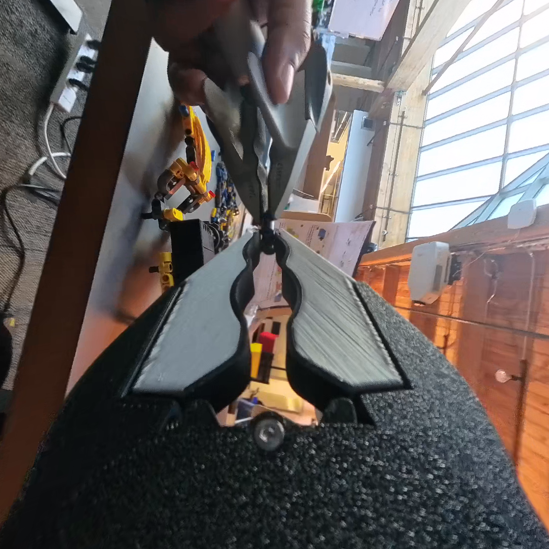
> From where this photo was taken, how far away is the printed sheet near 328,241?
About 83.3 cm.
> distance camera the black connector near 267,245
Around 14.1 cm.
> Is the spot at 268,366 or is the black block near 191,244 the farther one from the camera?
That's the spot at 268,366.
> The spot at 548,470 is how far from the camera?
252.4 cm.
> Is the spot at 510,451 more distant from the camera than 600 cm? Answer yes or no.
No.
